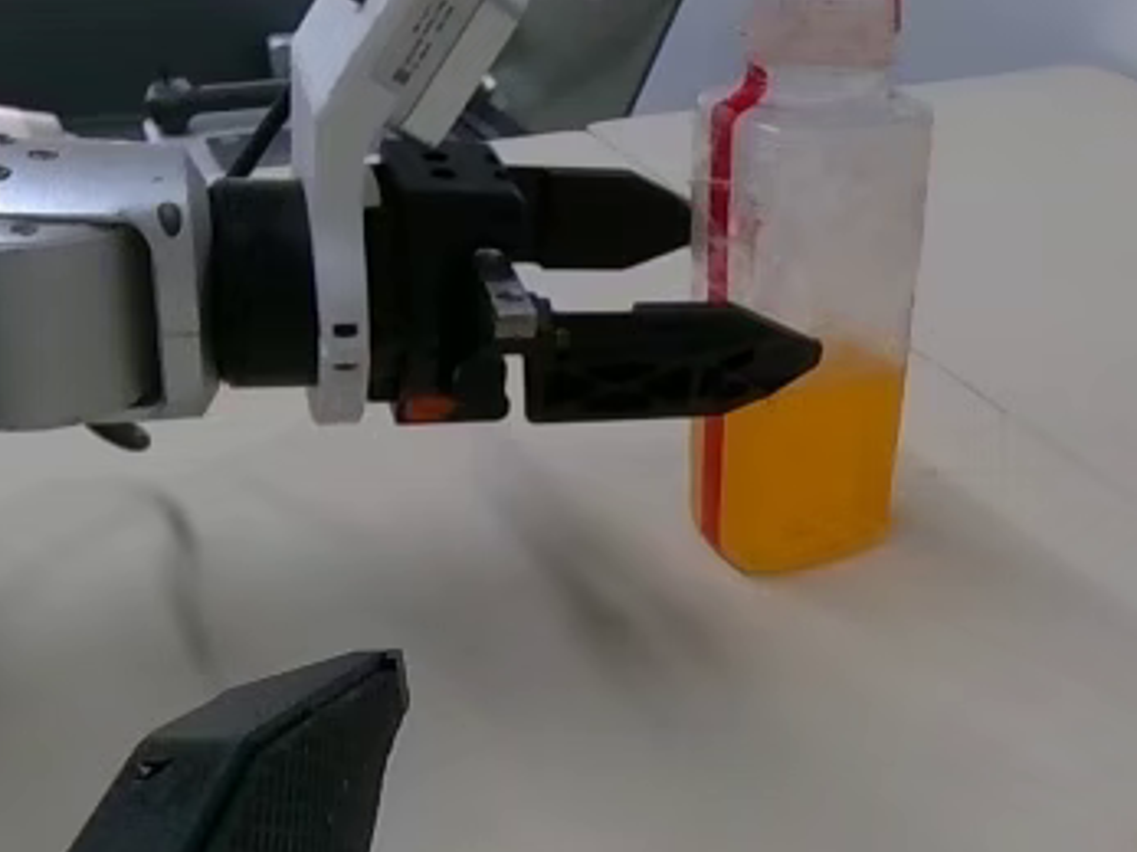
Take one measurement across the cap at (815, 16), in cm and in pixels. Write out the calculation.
Actual size ≈ 3.7 cm
Edge pixels: (748, 16), (899, 16)
Apparent size = 899 − 748 = 151 px
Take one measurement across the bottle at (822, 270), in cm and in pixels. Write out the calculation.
Actual size ≈ 6.0 cm
Edge pixels: (694, 269), (914, 271)
Apparent size = √((914 − 694)² + (271 − 269)²) = 220 px
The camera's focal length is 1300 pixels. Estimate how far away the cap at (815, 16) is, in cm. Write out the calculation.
Depth = focal length × actual size ÷ apparent size = 1300 × 3.7 ÷ 151 = 31.9 cm
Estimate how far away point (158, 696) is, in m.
0.326
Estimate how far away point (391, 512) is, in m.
0.399
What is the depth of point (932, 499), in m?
0.421
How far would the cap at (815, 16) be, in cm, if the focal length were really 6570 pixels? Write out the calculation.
Depth = focal length × actual size ÷ apparent size = 6570 × 3.7 ÷ 151 = 161.0 cm
